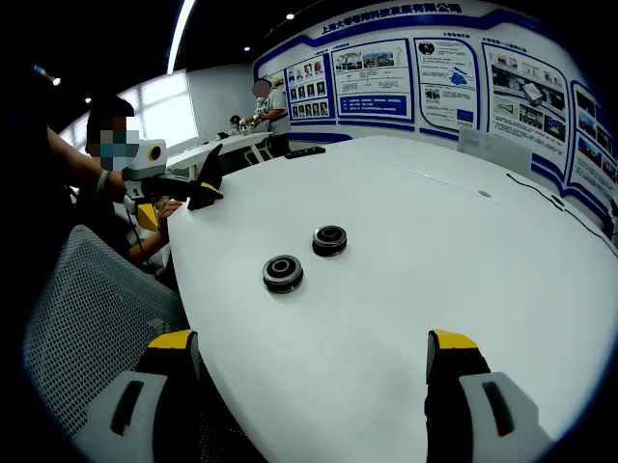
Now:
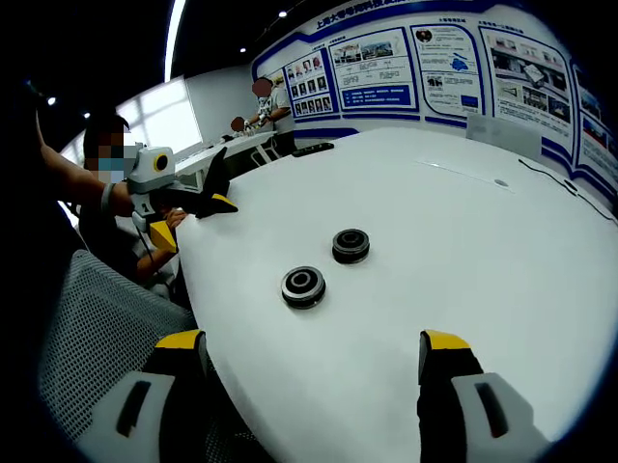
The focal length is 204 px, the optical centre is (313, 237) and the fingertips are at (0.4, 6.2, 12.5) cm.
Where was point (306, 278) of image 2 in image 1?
[285, 265]
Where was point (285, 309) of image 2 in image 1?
[265, 292]
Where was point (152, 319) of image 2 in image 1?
[141, 295]
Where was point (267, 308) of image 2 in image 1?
[249, 291]
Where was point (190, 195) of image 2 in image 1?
[179, 183]
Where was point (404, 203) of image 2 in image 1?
[385, 206]
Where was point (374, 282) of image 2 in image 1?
[351, 274]
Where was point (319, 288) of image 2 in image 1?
[297, 274]
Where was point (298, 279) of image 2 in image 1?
[278, 265]
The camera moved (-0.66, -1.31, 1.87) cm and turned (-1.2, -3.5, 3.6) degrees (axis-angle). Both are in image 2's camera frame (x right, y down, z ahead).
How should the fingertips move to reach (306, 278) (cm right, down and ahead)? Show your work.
Match in image 1: (285, 265)
Lens distortion: small
With the camera's turn undone = (285, 265) rotated by (1.2, 3.5, -3.6) degrees = (299, 262)
Shift in y = 262 - 278 = -16 px
Pixels from centre = 262 - 237 = 25 px
Depth = (focal length * move down - pixels from centre * move ahead) / shift = (204 * (-1.31) - 25 * 1.87) / (-16) = (-267.24 - 46.75) / (-16) = -313.99 / (-16) = 19.6 cm
Right of the camera = (x - centre x) * depth / focal length = (306 - 313) * 19.6 / 204 = -0.7 cm
Down from the camera = (y - centre y) * depth / focal length = (278 - 237) * 19.6 / 204 = 3.9 cm
From the fingertips = (right, down, depth) - fingertips = (-0.7, 3.9, 19.6) - (0.4, 6.2, 12.5) = (-1.1, -2.3, 7.1) cm
Between the fingers? no
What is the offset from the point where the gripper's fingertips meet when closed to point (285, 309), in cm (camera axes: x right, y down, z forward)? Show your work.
Match in image 1: (265, 292)
Lens distortion: small
With the camera's turn undone = (265, 292) rotated by (1.2, 3.5, -3.6) degrees = (282, 289)
Shift in y = 289 - 309 = -20 px
Pixels from centre = 289 - 237 = 52 px
Depth = (focal length * move down - pixels from centre * move ahead) / shift = (204 * (-1.31) - 52 * 1.87) / (-20) = (-267.24 - 97.24) / (-20) = -364.48 / (-20) = 18.2 cm
Right of the camera: about -2.6 cm
Down from the camera: about 6.7 cm
From the fingertips = (right, down, depth) - fingertips = (-2.6, 6.7, 18.2) - (0.4, 6.2, 12.5) = (-3.0, 0.5, 5.7) cm
Between the fingers? no
